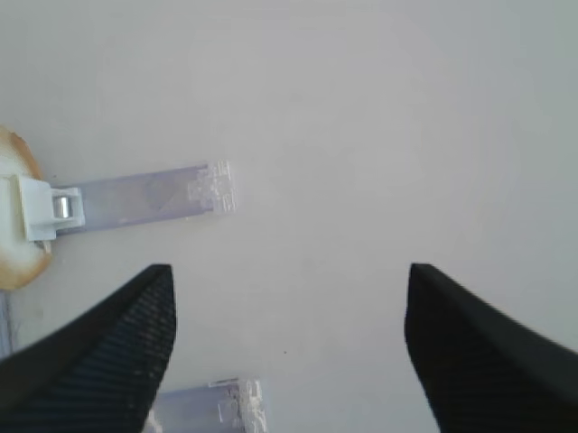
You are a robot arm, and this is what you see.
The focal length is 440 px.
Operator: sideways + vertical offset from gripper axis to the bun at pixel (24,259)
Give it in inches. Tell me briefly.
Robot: The gripper should go 6.1 inches left and 2.3 inches down.
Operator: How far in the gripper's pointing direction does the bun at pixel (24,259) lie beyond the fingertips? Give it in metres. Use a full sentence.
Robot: Along the gripper's pointing direction, the bun at pixel (24,259) lies ahead of the fingertips by 0.127 metres.
